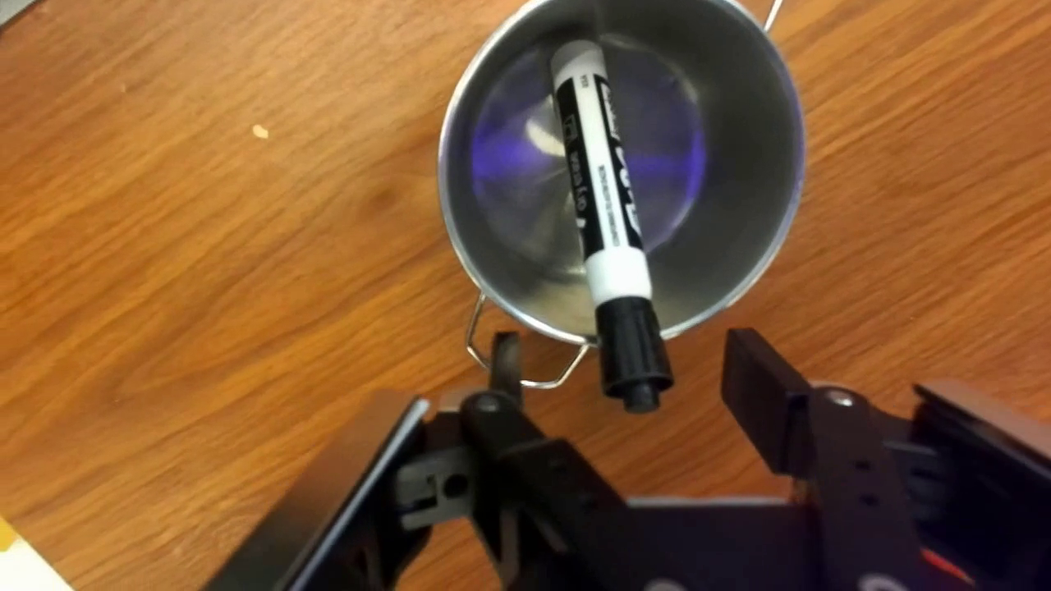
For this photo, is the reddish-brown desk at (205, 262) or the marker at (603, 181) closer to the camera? The marker is closer.
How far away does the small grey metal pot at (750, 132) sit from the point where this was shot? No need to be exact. Depth: 18 centimeters.
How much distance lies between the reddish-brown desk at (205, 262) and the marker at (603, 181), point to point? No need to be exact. ~16 centimeters
